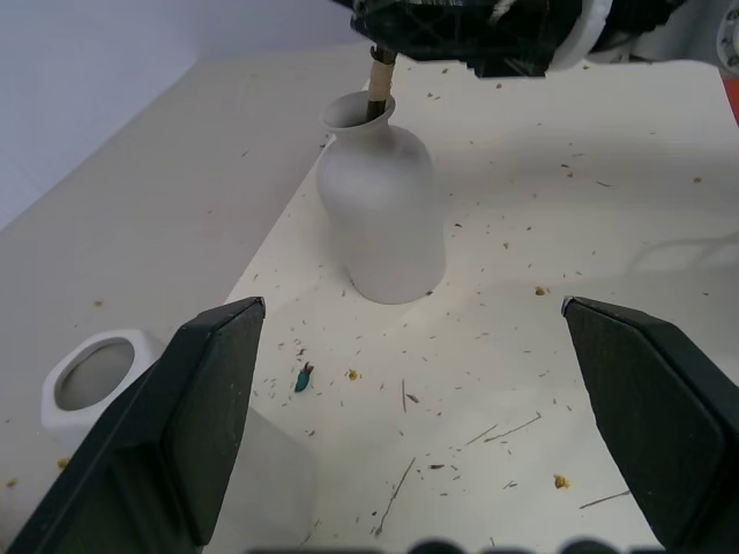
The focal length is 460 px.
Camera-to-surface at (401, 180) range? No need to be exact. 27 centimeters.
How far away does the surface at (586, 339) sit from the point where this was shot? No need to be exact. 10 centimeters.
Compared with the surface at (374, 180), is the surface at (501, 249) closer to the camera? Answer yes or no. No.
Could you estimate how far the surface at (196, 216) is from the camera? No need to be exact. 49 centimeters.
